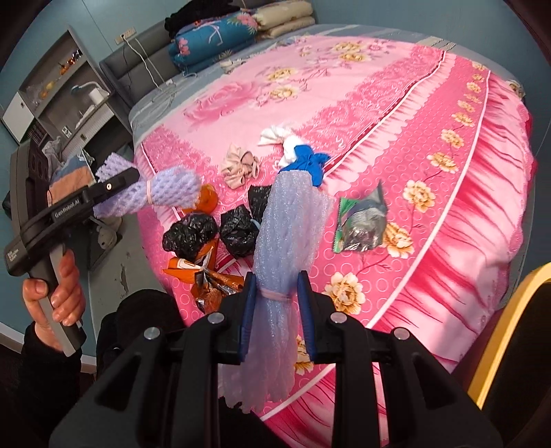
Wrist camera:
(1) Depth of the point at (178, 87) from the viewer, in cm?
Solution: 108.2 centimetres
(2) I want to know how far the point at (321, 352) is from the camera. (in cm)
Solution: 6.3 centimetres
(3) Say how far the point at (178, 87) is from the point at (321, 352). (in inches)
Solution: 61.1 inches
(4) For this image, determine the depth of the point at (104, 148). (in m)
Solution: 1.221 metres
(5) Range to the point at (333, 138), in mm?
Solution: 354 millimetres
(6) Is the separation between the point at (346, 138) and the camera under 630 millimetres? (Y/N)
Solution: Y
